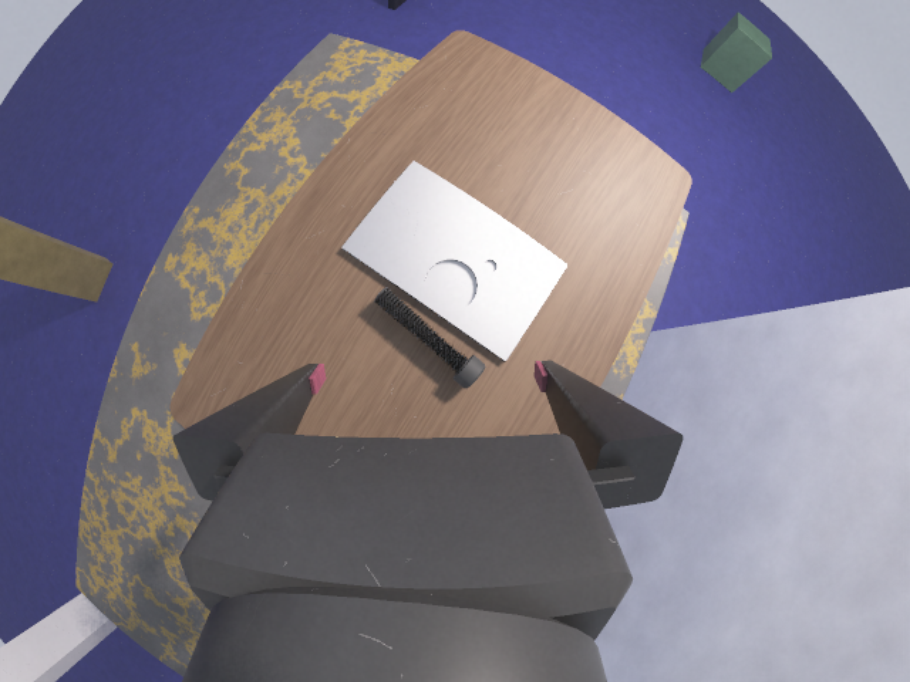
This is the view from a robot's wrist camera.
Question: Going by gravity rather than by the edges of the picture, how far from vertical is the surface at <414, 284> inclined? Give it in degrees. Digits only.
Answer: 89

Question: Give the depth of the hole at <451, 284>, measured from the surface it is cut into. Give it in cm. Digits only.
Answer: 0.5

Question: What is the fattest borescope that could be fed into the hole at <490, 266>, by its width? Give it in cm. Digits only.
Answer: 1.4

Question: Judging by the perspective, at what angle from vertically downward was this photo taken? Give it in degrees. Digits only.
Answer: 6

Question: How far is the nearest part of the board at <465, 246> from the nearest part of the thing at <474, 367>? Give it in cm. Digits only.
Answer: 0.9

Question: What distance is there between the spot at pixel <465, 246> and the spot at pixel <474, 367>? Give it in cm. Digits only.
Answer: 12.5

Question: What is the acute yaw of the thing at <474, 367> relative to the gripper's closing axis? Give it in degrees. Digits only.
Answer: 42

